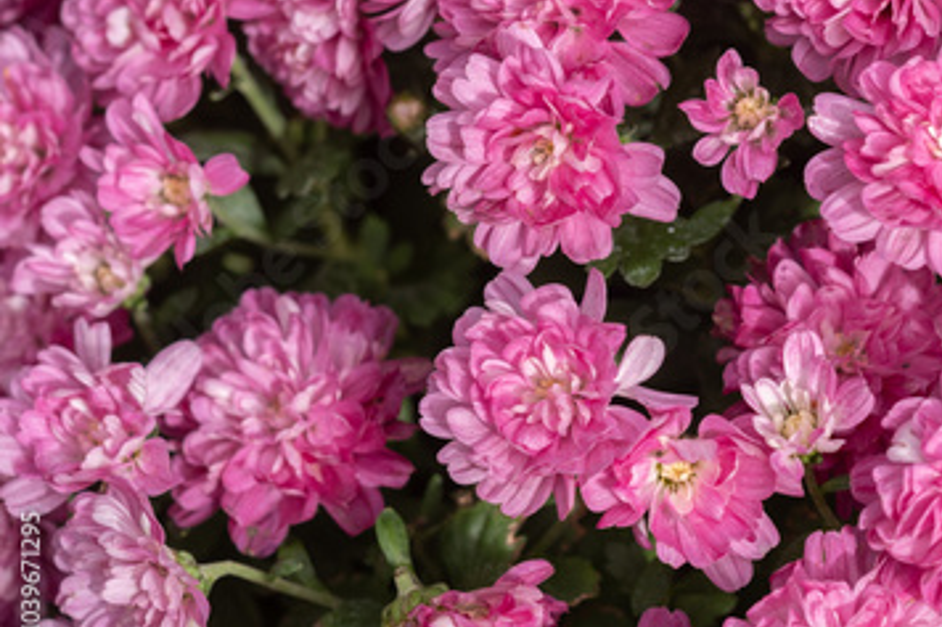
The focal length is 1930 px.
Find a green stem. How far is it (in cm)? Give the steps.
Pixel: (263, 583)
Edge pixels: (199, 567), (337, 599)
Apparent size = √((337 − 199)² + (599 − 567)²) = 142 px
Real size ≈ 2.7 cm
Distance from the camera = focal length × real size ÷ apparent size = 1930 × 2.7 ÷ 142 = 36.7 cm
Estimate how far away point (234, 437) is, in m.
0.381
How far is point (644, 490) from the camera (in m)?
0.347
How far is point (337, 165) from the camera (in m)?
0.434
